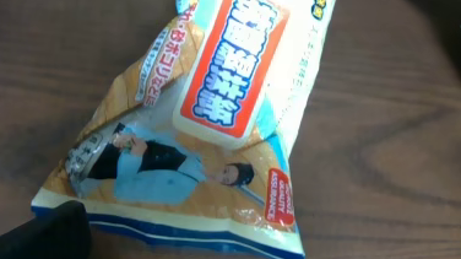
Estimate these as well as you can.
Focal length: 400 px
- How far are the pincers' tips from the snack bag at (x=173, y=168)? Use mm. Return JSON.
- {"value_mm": 121}
